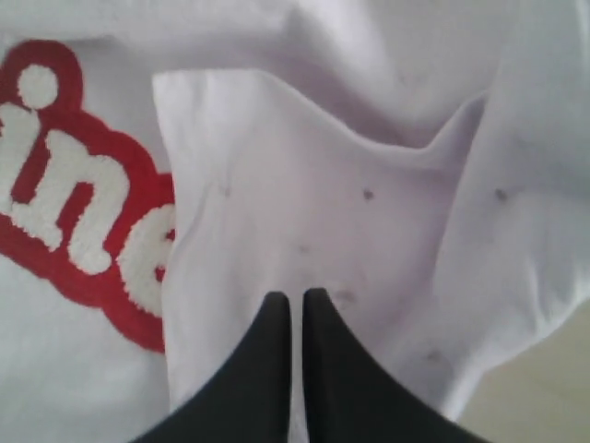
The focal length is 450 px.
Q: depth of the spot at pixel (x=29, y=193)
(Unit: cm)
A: ~19.5 centimetres
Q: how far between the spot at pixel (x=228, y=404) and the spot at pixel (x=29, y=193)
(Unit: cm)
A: ~16.5 centimetres
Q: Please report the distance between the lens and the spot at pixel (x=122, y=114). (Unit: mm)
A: ~189 millimetres
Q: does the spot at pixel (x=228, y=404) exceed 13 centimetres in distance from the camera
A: nope
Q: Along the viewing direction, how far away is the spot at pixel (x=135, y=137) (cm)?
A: ~18.7 centimetres
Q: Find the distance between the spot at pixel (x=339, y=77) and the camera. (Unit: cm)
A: ~16.8 centimetres
